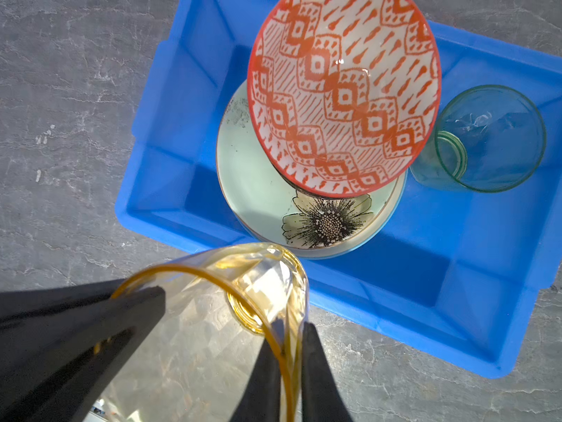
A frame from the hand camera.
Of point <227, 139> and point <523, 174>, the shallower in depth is point <523, 174>.
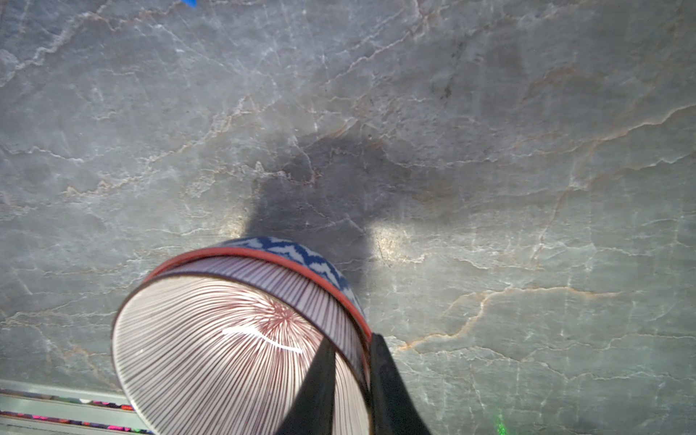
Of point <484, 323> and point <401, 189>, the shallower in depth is point <401, 189>.
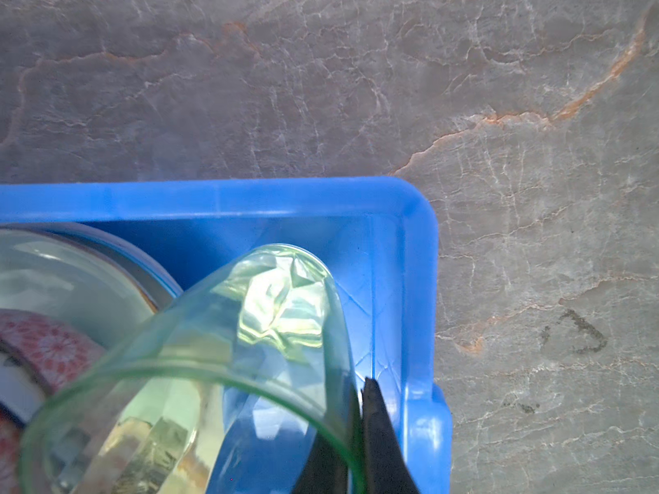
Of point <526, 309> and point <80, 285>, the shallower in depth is point <80, 285>.
